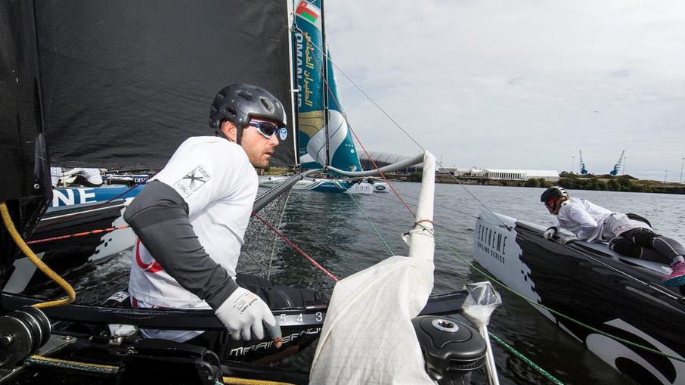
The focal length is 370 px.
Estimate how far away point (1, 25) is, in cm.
101.9
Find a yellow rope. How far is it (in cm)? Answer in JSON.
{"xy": [37, 262], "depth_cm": 114.6}
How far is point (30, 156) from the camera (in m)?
1.085
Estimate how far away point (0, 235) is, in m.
1.087
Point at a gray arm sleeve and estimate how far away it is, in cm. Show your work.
Pixel: (177, 243)
Endpoints: (140, 193), (221, 302)
Size in the image = sqrt((221 - 140)**2 + (302 - 193)**2) = 136 px
Real size ~ 44.3 cm
Distance from the camera = focal length * real size / size in the image = 370 * 44.3 / 136 = 120.5 cm
